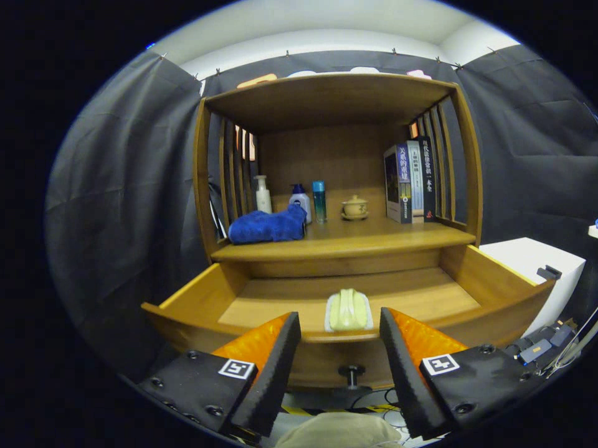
[request] From the viewpoint of this shot, is the white pump bottle @ (263, 194) under 0.4 metres away?
1) No 2) Yes
[reply] 1)
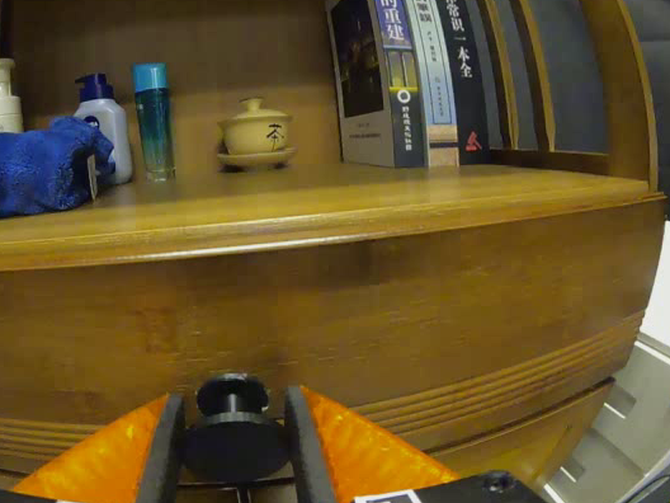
[request] From the viewpoint of this shot, is the drawer knob @ (236, 428) under 0.07 metres away?
1) No 2) Yes
[reply] 1)
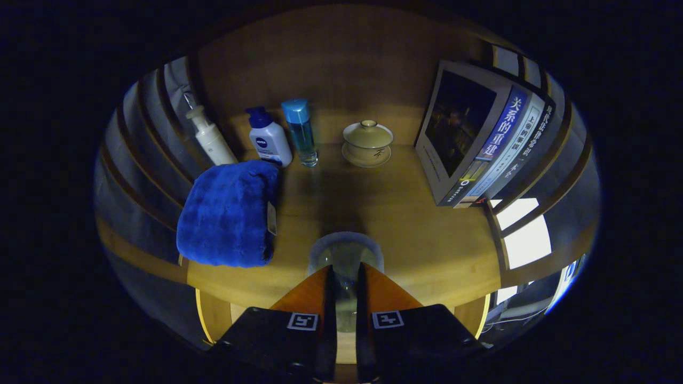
[request] From the viewpoint of this shot, is the wooden countertop @ (416, 234) under 0.5 metres away?
1) No 2) Yes
[reply] 2)
